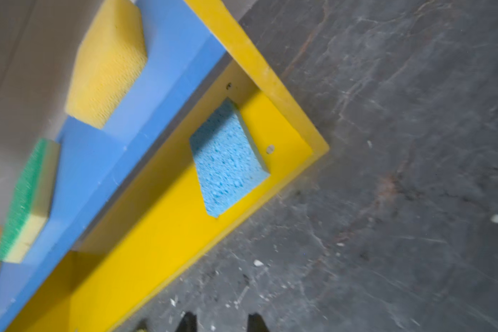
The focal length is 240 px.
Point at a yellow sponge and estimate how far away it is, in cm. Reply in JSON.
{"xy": [112, 53], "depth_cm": 15.9}
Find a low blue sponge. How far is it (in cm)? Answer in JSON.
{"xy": [228, 161], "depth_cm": 25.6}
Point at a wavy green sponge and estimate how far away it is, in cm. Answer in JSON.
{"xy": [31, 203], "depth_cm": 22.4}
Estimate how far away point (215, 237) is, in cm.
25.7
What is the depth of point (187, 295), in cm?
27.2
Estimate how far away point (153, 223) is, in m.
0.340
